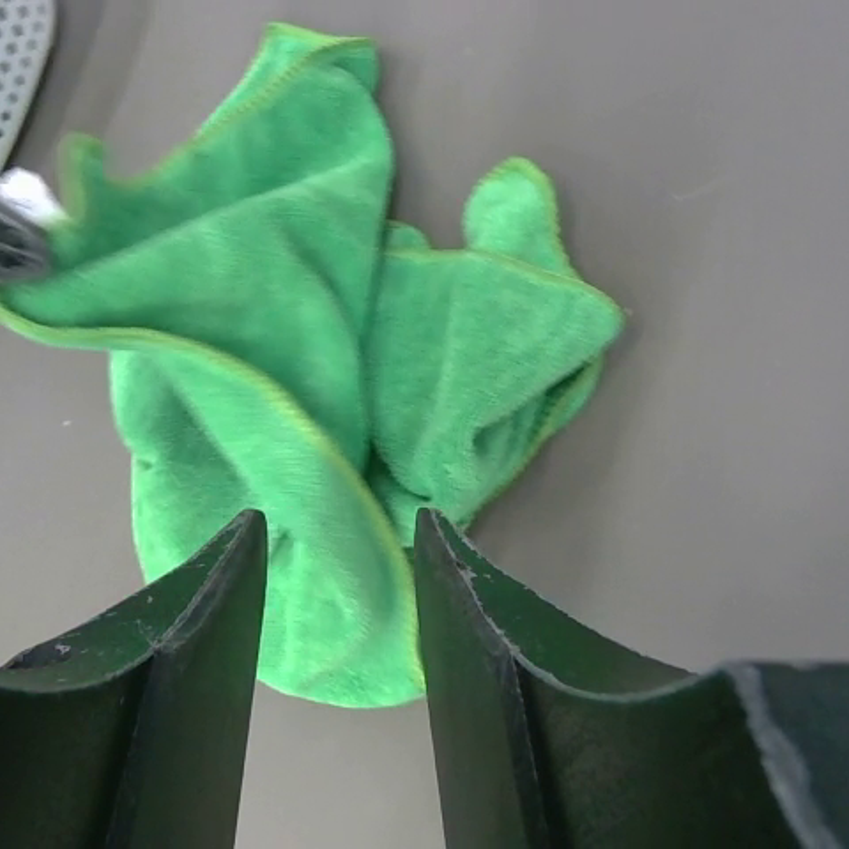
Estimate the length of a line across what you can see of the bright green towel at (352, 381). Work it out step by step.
Real size ≈ 15.3 cm
Edges: (68, 222), (515, 473)
Size in the image = √((515 - 68)² + (473 - 222)²) = 513 px
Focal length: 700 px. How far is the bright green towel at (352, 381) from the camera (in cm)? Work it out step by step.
Depth = focal length × real size / size in the image = 700 × 15.3 / 513 = 20.9 cm
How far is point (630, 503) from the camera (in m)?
0.228
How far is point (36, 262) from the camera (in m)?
0.182
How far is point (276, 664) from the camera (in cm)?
24.8
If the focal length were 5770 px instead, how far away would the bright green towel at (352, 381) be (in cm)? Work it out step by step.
Depth = focal length × real size / size in the image = 5770 × 15.3 / 513 = 172.1 cm
